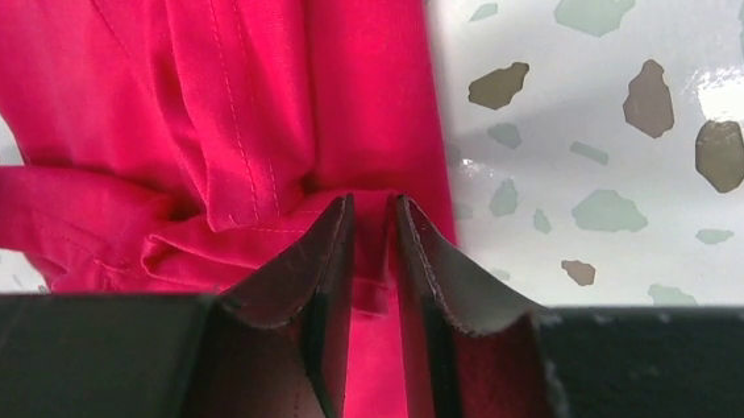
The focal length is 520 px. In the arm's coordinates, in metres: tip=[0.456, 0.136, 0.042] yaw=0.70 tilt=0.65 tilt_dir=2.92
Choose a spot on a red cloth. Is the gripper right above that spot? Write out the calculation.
Red cloth: pixel (185, 15)
Where the gripper would land: (384, 196)
Gap right in the picture ≈ -0.060 m
Gap up in the picture ≈ 0.052 m
Picture right, in the arm's axes = (cos(yaw), sin(yaw)) = (cos(0.70), sin(0.70)) = (0.765, 0.644)
Picture up, in the arm's axes = (-sin(yaw), cos(yaw)) = (-0.644, 0.765)
Move = gap right * picture right + gap up * picture up = -0.060 * (0.765, 0.644) + 0.052 * (-0.644, 0.765) = (-0.079, 0.001) m
Target = tip + move = (0.456, 0.136) + (-0.079, 0.001) = (0.377, 0.137) m
Distance to move = sqrt((-0.079)^2 + 0.001^2) = 0.079 m
Lined up (within 0.02 m)? 0.079 >= 0.02, so no
